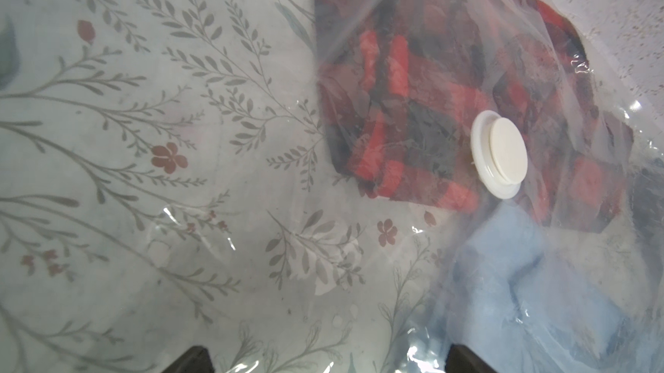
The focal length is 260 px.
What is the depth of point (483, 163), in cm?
17.1
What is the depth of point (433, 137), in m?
0.182
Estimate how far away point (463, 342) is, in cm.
16.4
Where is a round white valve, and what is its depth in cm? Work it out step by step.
Location: (496, 139)
Edges: (491, 111), (507, 198)
Size in the image = sqrt((507 - 491)**2 + (198 - 111)**2) = 88 px
True size ~ 5.9 cm
Distance = focal length * true size / size in the image = 260 * 5.9 / 88 = 17.4 cm
